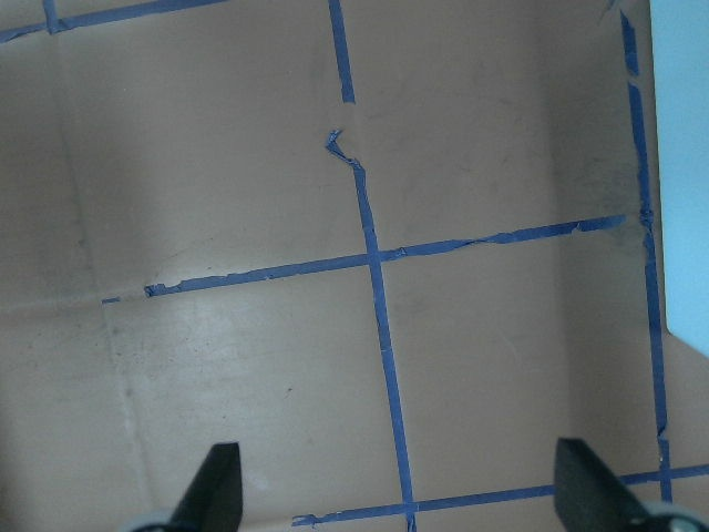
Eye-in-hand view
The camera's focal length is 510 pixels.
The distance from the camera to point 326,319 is 18.2 in.
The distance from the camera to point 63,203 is 18.0 in.
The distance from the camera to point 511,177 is 17.3 in.
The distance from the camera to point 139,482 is 19.3 in.
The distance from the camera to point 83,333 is 18.6 in.
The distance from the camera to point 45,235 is 18.1 in.
